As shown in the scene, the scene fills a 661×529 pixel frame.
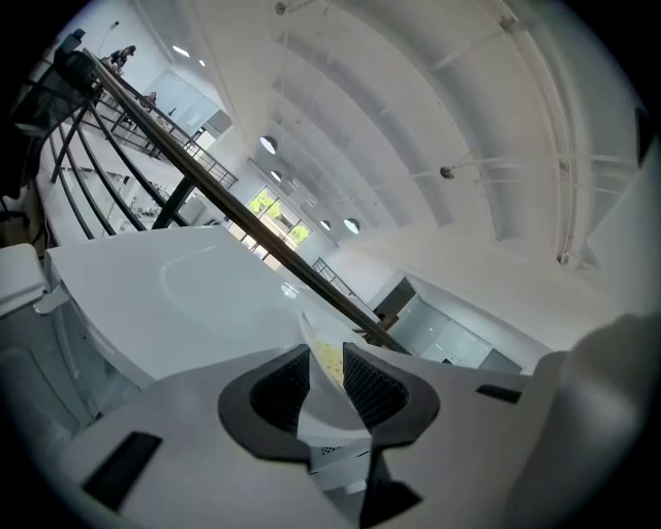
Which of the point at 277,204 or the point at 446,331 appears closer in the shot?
the point at 446,331

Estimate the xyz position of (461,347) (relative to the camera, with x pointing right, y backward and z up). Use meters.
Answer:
(3.295, -3.006, -1.991)

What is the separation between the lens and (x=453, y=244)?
2884mm

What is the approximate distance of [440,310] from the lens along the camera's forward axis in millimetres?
3972

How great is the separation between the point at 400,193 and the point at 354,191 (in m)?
1.71

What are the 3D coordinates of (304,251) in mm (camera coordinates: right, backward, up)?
(-1244, -7658, 820)

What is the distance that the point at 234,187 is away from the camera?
230.11 inches

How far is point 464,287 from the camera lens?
2.29 meters

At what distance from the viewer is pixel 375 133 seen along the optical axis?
2616 millimetres

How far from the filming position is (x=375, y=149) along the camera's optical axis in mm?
2963

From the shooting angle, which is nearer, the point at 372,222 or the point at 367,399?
the point at 367,399

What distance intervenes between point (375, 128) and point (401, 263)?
125.33 inches

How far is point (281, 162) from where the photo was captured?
18.741 feet

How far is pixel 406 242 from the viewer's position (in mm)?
4135

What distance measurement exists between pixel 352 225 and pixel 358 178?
4.756ft

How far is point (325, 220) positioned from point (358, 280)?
11.441ft

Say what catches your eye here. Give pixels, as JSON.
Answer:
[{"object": "yellow food", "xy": [328, 361]}]

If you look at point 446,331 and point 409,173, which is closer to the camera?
point 409,173
